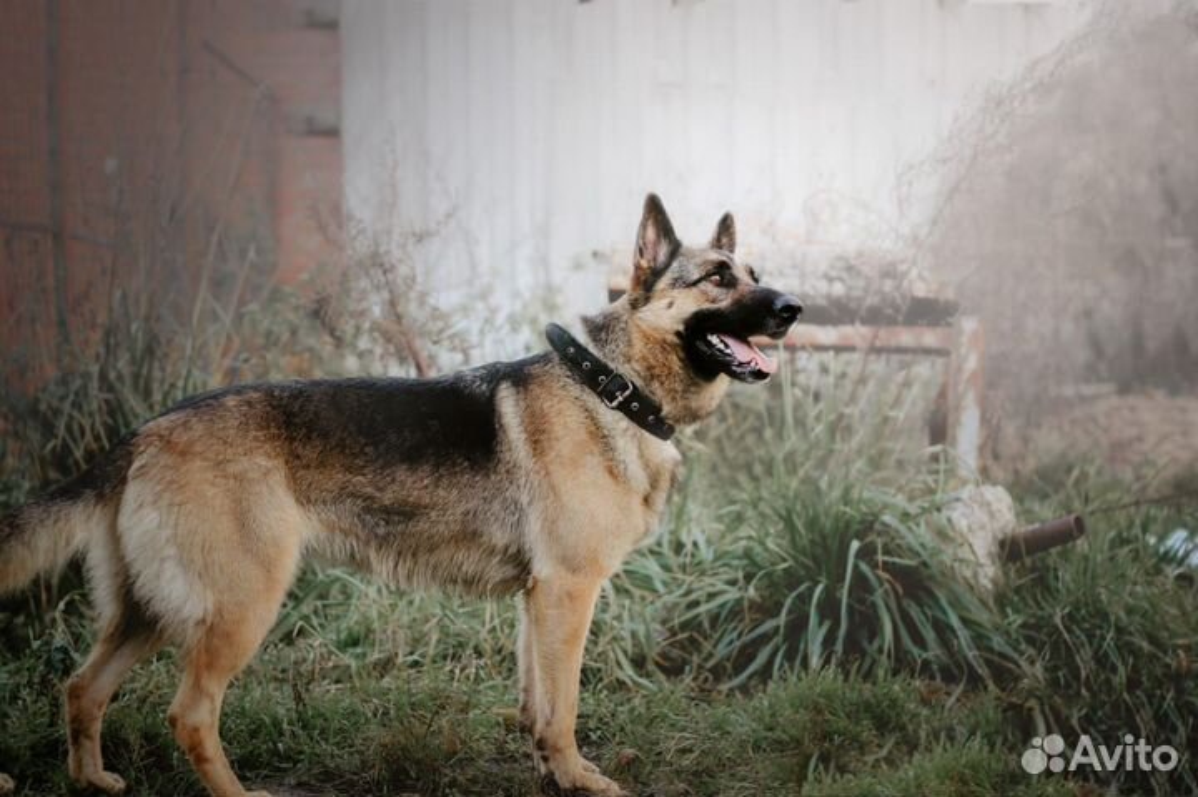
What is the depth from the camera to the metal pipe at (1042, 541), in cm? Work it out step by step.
Opposite edges: (999, 550), (1084, 523)
Real span parallel to the image plane ≈ 35.5 cm
Span in the image = √((1084 − 999)² + (550 − 523)²) = 89 px
Focal length ≈ 1010 px
Depth = focal length × real span / span in the image = 1010 × 35.5 / 89 = 402.9 cm
